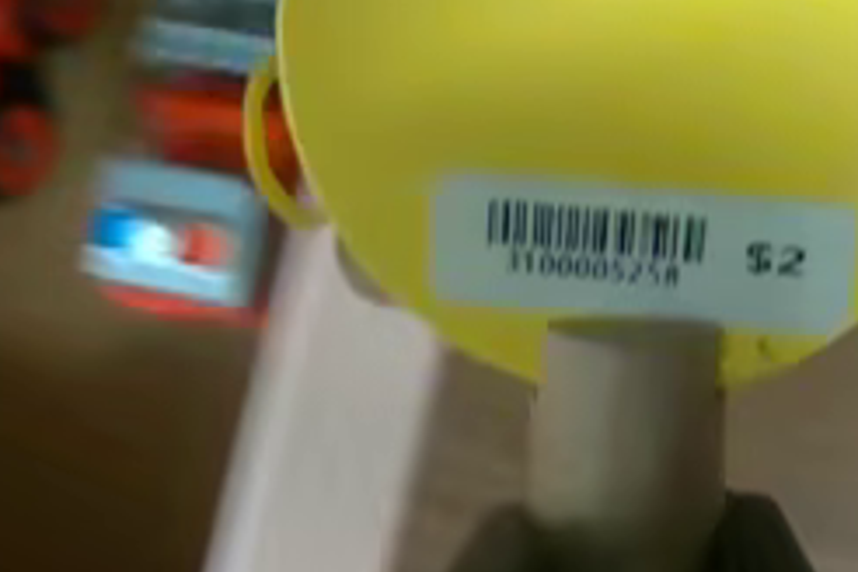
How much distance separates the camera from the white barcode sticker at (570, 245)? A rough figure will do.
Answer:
Around 0.08 m.
